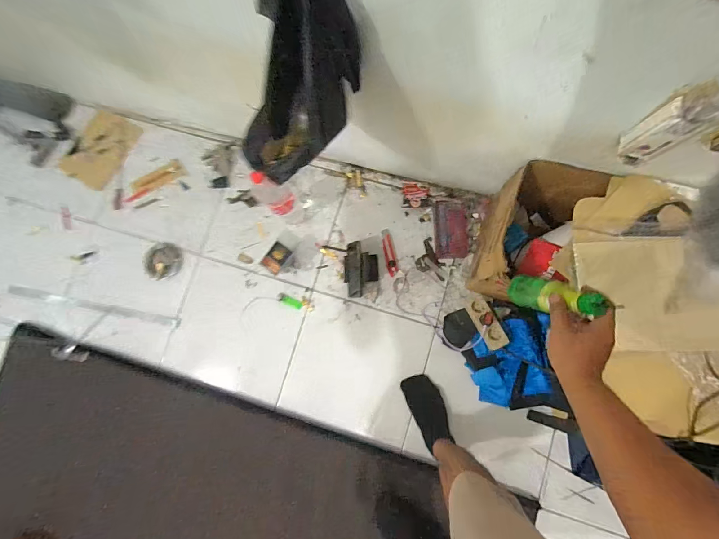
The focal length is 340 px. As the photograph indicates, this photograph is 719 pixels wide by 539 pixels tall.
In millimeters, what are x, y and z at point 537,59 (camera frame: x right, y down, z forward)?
(284, -334, 541)

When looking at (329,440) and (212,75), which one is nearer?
(329,440)

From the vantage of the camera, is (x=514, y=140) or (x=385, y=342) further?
(x=385, y=342)

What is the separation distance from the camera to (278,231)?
1.144m

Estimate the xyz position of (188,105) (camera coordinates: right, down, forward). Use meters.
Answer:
(-0.577, -0.555, 1.151)

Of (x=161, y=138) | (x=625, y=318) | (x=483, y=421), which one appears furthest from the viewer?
(x=161, y=138)

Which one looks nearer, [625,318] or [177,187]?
[625,318]

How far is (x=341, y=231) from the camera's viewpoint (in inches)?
43.36

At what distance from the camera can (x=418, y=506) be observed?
0.995 m

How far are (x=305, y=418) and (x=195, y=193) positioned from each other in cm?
82.4

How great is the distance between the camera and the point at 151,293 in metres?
1.098

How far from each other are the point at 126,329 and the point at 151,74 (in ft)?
2.615

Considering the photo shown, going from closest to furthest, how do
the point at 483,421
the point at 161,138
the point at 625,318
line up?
the point at 625,318
the point at 483,421
the point at 161,138

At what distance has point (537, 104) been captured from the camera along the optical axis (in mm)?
633

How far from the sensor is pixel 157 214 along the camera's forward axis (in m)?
1.154

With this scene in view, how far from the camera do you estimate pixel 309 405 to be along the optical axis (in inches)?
41.63

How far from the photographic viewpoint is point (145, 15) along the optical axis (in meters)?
0.940

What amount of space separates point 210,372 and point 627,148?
121.6cm

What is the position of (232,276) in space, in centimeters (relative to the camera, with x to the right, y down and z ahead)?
(-41.2, 2.4, 110.0)

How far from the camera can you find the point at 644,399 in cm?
73.3

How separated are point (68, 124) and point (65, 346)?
806 millimetres

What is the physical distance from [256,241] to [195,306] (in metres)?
0.284

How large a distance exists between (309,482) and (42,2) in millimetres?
1394
